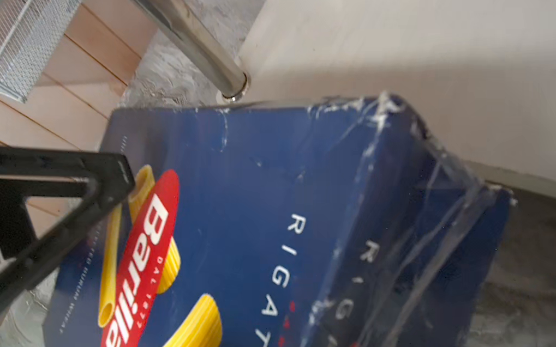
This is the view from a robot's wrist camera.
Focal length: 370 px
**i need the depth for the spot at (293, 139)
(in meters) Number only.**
0.097

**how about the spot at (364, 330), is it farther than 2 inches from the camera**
yes

